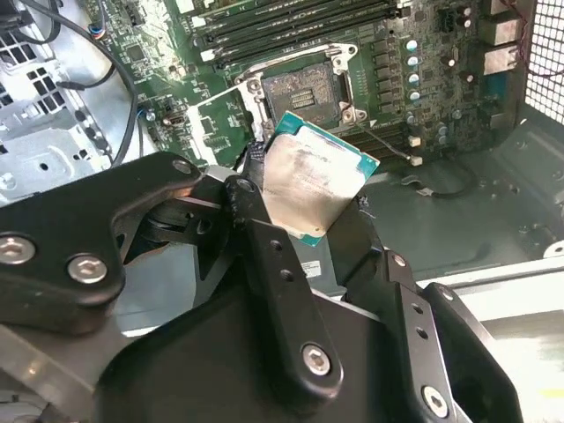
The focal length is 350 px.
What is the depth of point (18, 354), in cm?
5.4
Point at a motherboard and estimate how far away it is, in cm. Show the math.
Pixel: (402, 72)
Opposite edges: (136, 83), (506, 83)
Size in the image = 506 - 136 = 370 px
Actual size ~ 30.5 cm
Depth = focal length * actual size / size in the image = 350 * 30.5 / 370 = 28.9 cm
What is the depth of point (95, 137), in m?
0.337
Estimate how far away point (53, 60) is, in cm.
29.8
